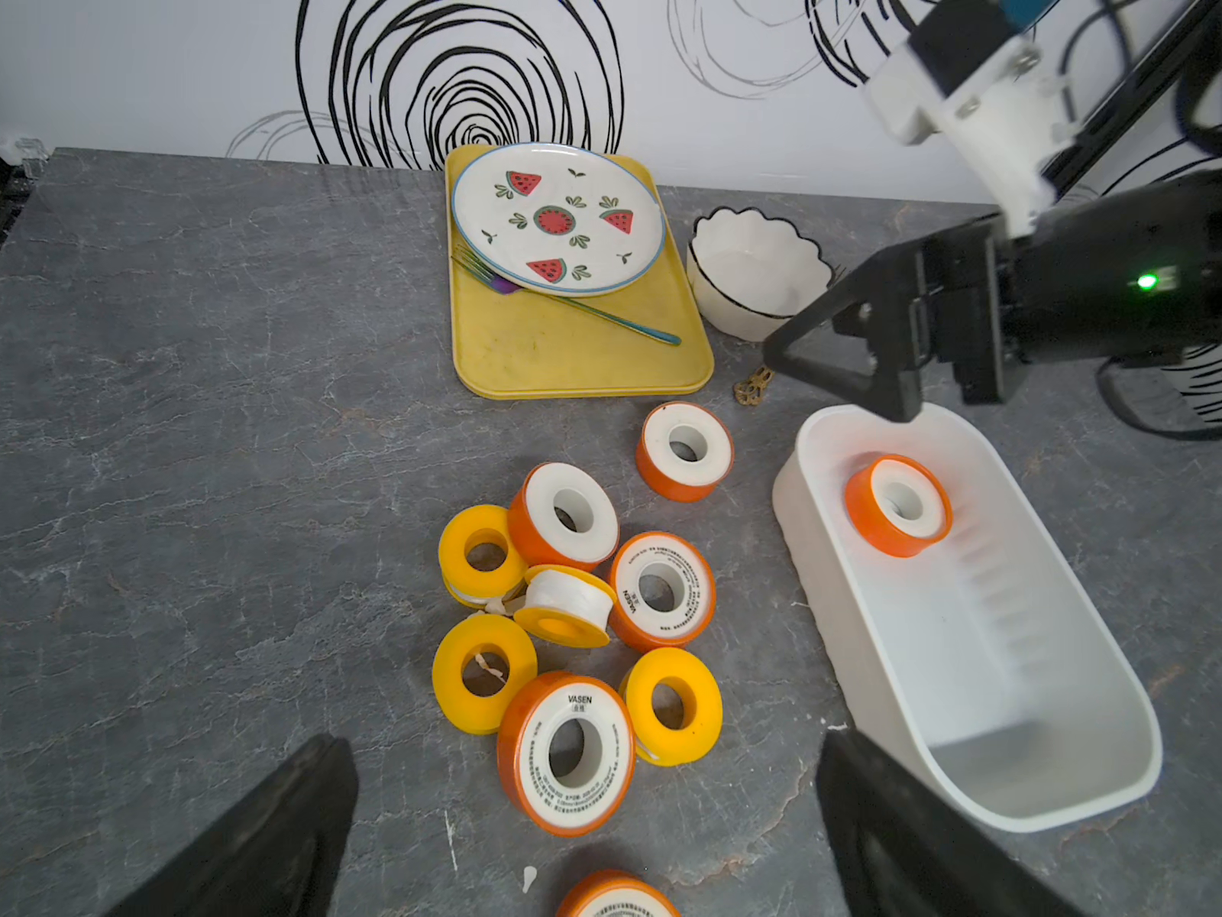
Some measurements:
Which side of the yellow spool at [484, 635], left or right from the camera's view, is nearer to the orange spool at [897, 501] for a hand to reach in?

right

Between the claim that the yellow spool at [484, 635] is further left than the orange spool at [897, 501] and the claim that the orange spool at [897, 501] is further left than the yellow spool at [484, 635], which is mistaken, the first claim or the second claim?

the second claim

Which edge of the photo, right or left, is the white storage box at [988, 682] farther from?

left

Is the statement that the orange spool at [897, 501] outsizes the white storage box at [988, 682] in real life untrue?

yes

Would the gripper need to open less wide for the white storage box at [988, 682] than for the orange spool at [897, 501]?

no

